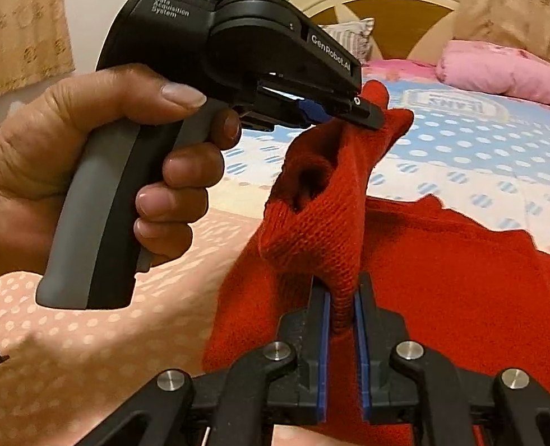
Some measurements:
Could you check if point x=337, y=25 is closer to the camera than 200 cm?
Yes
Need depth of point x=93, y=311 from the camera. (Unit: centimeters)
Approx. 23.2 cm
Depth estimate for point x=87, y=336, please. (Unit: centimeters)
Approx. 21.1 cm
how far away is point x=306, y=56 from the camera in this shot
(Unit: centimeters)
Approx. 12.3 cm
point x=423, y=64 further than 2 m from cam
No
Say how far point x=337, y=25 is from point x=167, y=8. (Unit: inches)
Approx. 67.3 in
